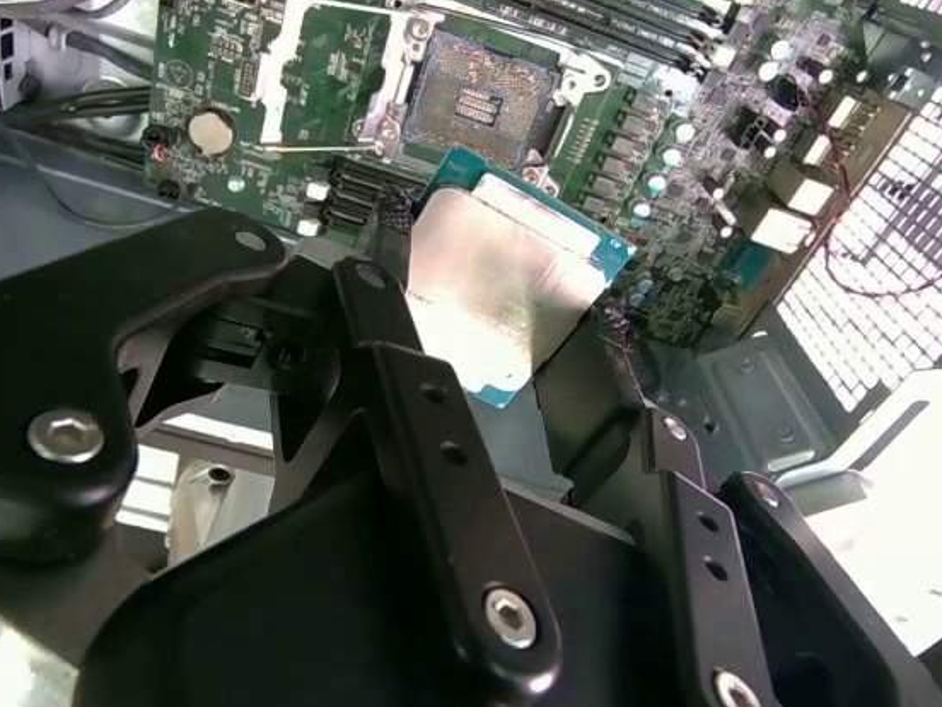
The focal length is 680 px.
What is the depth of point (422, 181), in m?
0.33
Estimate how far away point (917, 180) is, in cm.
26.0
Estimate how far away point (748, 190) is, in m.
0.32
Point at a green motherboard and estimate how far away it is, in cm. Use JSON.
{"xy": [613, 62], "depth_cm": 29.3}
